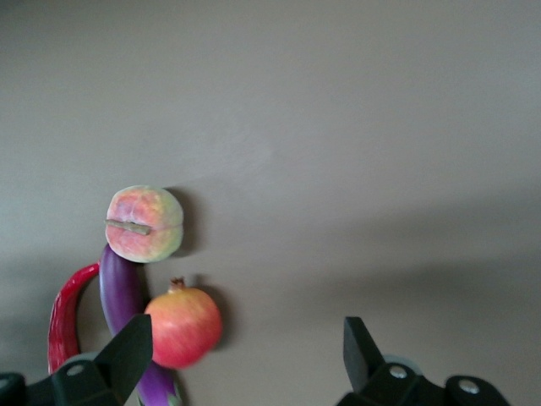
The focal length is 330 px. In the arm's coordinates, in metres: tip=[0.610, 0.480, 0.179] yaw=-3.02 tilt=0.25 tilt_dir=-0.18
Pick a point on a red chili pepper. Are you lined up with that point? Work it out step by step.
Red chili pepper: pixel (62, 340)
Where the gripper would land: (301, 254)
Offset right in the picture ≈ -0.277 m
Offset up in the picture ≈ -0.106 m
Picture right, in the arm's axes = (cos(yaw), sin(yaw)) = (cos(-3.02), sin(-3.02)) = (-0.993, -0.121)
Picture up, in the arm's axes = (-sin(yaw), cos(yaw)) = (0.121, -0.993)
Move = offset right × picture right + offset up × picture up = -0.277 × (-0.993, -0.121) + (-0.106) × (0.121, -0.993) = (0.262, 0.139) m
New position = tip + move = (0.610, 0.480) + (0.262, 0.139) = (0.872, 0.619) m
Length of the move = √(0.262² + 0.139²) = 0.297 m
Lined up (within 0.02 m)? 0.297 ≥ 0.02, so no
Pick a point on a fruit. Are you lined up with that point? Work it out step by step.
Fruit: pixel (145, 216)
Where the gripper would land: (301, 254)
Offset right in the picture ≈ -0.134 m
Offset up in the picture ≈ 0.044 m
Picture right, in the arm's axes = (cos(yaw), sin(yaw)) = (cos(-3.02), sin(-3.02)) = (-0.993, -0.121)
Picture up, in the arm's axes = (-sin(yaw), cos(yaw)) = (0.121, -0.993)
Move = offset right × picture right + offset up × picture up = -0.134 × (-0.993, -0.121) + 0.044 × (0.121, -0.993) = (0.138, -0.027) m
New position = tip + move = (0.610, 0.480) + (0.138, -0.027) = (0.748, 0.453) m
Length of the move = √(0.138² + (-0.027)²) = 0.141 m
Lined up (within 0.02 m)? 0.141 ≥ 0.02, so no
